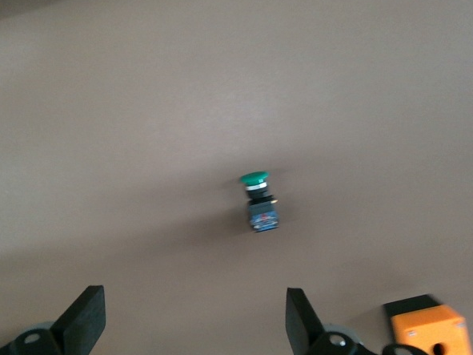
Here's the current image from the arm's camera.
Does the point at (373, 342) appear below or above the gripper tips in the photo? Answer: Below.
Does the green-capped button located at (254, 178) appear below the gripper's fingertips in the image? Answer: No.
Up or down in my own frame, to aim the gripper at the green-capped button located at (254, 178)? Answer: Up.
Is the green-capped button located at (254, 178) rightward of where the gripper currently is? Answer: yes
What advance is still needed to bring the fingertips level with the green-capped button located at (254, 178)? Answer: 256 millimetres forward.
